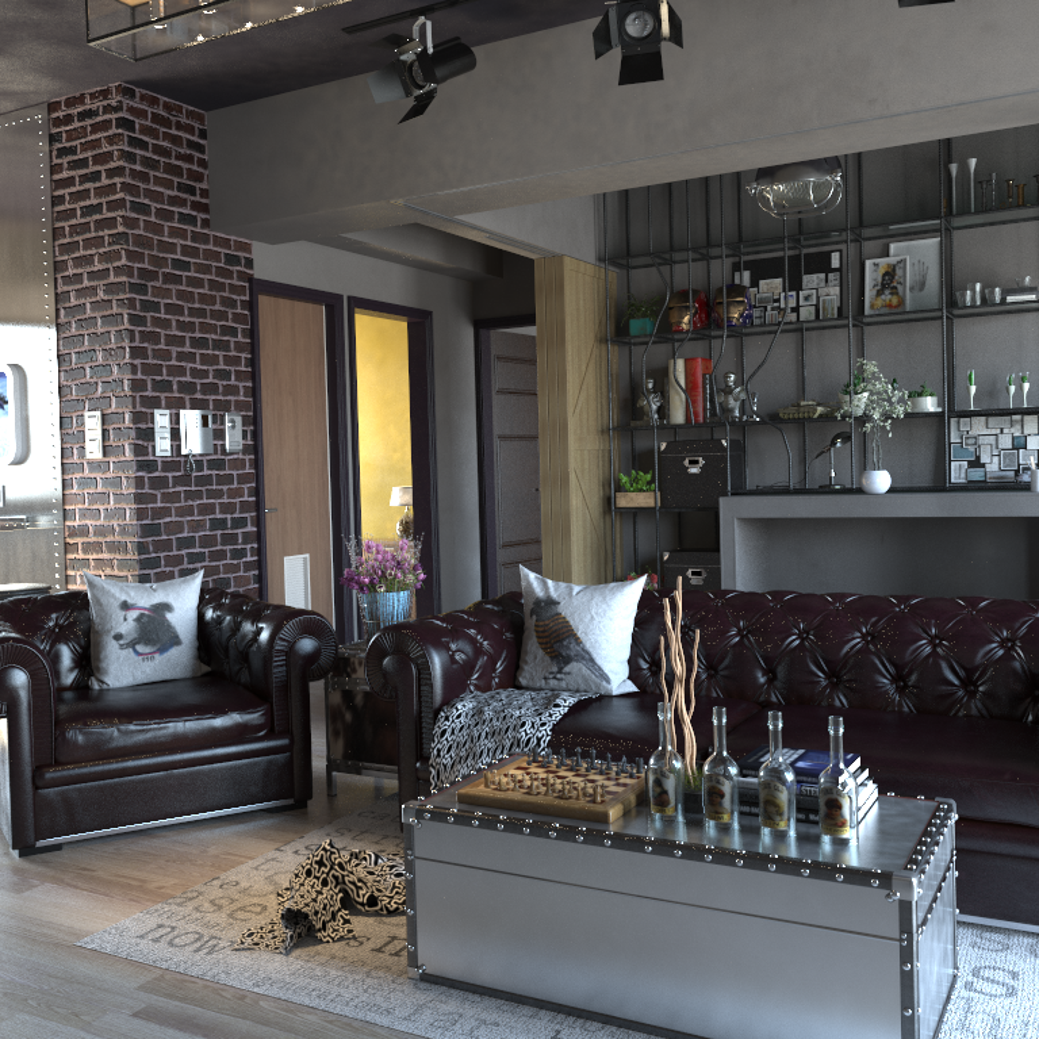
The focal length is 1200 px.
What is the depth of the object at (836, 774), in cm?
274.0
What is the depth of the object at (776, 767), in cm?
281.3
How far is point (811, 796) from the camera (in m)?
3.011
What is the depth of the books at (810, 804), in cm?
303.4
